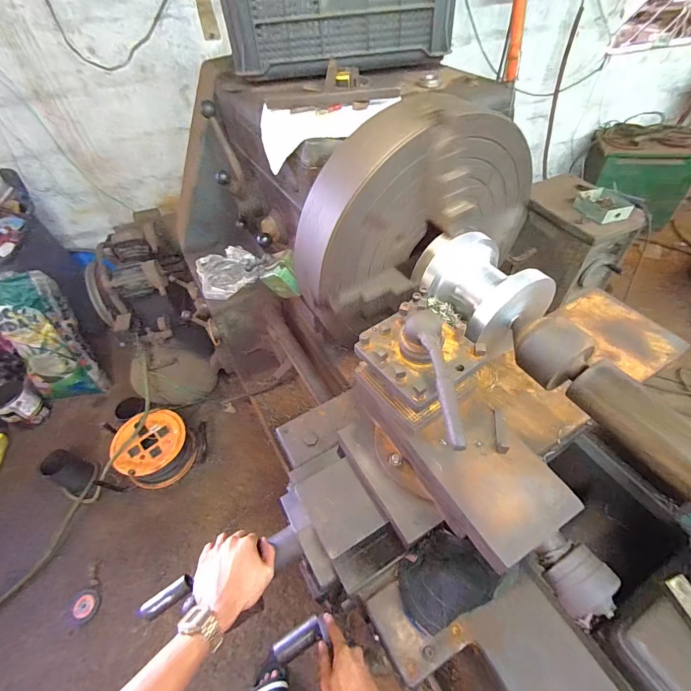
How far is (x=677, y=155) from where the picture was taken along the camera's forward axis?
1968 millimetres

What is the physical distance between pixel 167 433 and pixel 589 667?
1414 mm

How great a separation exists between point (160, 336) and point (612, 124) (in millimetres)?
2715

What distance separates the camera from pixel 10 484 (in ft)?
4.818

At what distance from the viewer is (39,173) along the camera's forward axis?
64.06 inches

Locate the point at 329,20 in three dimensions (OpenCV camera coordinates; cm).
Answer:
(-3.5, -69.2, 79.1)

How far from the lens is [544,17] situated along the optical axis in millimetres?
1760

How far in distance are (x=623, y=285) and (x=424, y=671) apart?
1920mm

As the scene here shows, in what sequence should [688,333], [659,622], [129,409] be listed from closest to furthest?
1. [659,622]
2. [129,409]
3. [688,333]

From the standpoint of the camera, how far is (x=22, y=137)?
5.034ft

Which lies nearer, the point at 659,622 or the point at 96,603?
the point at 659,622

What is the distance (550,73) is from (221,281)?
6.807ft

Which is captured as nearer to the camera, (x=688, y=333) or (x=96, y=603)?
(x=96, y=603)

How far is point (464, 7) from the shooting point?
66.15 inches

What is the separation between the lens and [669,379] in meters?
1.603

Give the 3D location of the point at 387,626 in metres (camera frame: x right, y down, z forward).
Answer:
(0.059, 0.395, 0.513)

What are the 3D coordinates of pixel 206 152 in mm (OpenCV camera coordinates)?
(-414, -572, 1100)

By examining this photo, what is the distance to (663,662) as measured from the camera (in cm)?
44.5

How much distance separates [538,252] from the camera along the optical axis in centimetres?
166.3

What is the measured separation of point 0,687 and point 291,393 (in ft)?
4.063

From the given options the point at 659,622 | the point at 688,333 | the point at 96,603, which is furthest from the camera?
the point at 688,333

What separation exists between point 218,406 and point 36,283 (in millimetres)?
861

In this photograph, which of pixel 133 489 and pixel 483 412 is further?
pixel 133 489
